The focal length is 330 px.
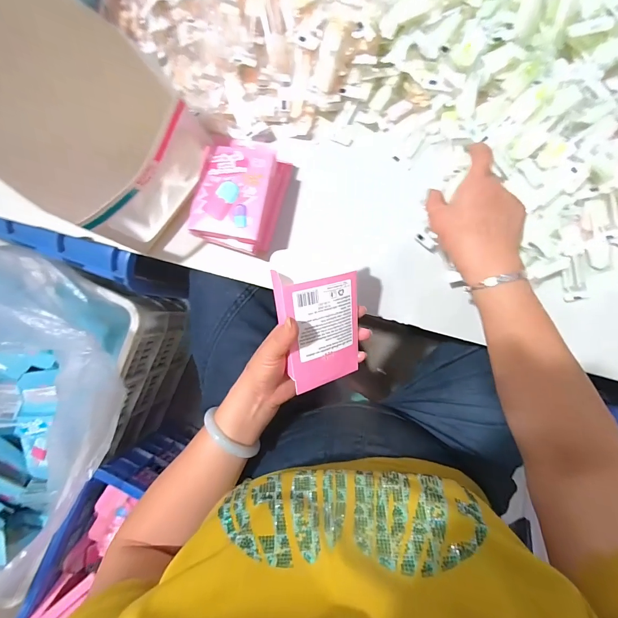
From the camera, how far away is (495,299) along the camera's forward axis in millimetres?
318

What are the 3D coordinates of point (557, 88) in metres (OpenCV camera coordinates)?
(0.272, -0.241, 0.357)

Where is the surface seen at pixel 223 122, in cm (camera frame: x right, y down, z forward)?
(-11.3, -24.6, 43.1)

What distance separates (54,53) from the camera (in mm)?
316

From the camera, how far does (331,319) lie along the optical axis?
0.335 metres

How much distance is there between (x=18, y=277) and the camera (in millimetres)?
497

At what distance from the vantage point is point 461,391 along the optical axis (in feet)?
1.522

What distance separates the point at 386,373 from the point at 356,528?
24.15 inches

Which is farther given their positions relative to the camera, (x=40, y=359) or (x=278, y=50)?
(x=40, y=359)

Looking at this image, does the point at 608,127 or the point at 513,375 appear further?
the point at 608,127

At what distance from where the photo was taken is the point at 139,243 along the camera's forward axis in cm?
40.0

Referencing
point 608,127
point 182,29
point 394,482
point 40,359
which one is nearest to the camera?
point 394,482

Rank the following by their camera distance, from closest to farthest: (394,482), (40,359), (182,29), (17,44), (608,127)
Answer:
(394,482) < (17,44) < (608,127) < (182,29) < (40,359)

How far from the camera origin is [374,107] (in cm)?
41.6

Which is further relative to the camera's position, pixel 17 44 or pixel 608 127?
pixel 608 127

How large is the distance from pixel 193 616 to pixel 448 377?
0.409 m

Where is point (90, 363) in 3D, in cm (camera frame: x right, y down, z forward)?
(-31.9, 8.0, 47.7)

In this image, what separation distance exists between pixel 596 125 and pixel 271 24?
1.273ft

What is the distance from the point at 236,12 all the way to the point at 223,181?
20.4 centimetres

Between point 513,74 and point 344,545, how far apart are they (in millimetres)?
487

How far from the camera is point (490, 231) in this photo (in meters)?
0.319

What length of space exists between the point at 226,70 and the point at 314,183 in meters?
0.172

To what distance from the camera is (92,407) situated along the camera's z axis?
0.509 meters
